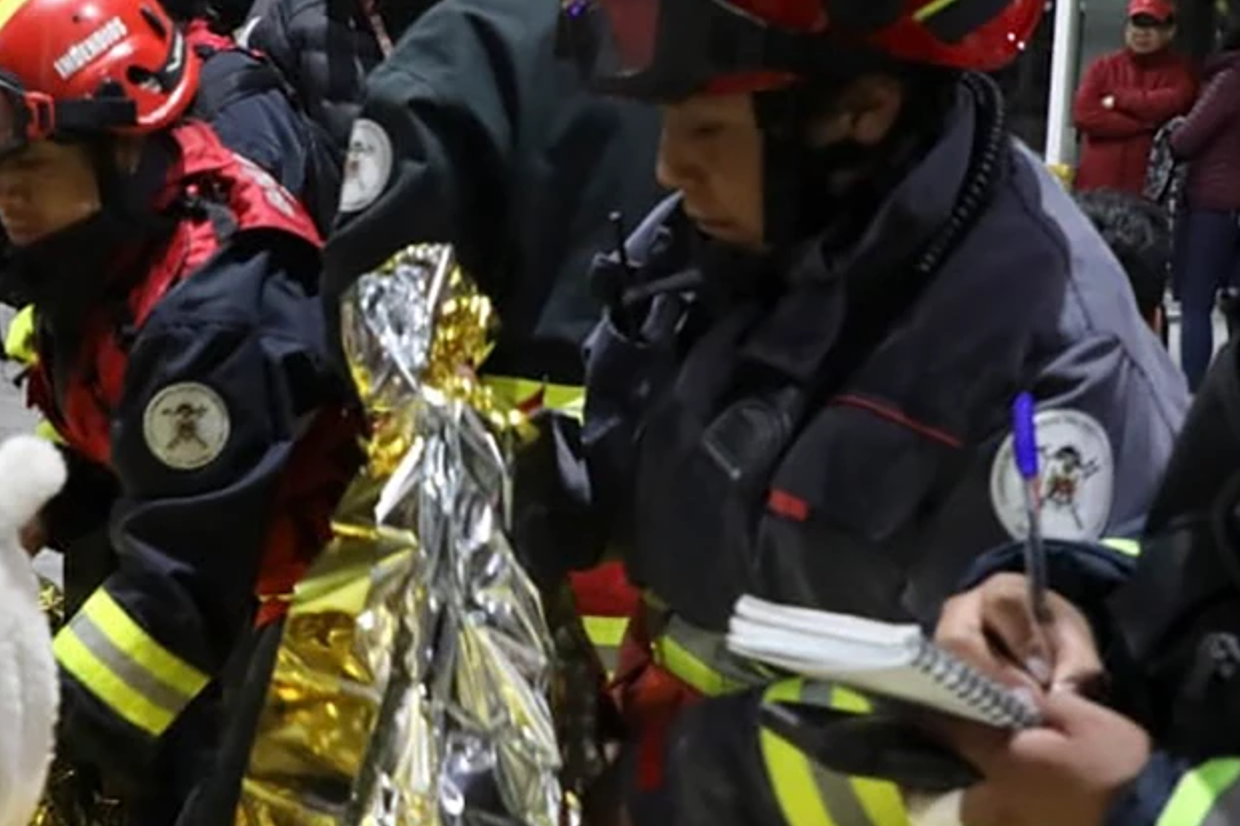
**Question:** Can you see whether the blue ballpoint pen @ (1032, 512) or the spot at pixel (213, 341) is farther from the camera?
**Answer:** The spot at pixel (213, 341).

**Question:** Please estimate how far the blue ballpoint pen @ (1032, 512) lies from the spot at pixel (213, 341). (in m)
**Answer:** About 0.95 m.

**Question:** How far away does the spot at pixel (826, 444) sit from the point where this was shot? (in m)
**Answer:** About 1.34 m.

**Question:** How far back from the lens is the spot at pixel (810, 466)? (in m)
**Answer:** About 1.34 m.

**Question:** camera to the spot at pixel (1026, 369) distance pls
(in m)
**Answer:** About 1.35 m.

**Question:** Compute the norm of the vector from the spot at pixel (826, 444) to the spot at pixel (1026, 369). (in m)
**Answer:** About 0.14 m.

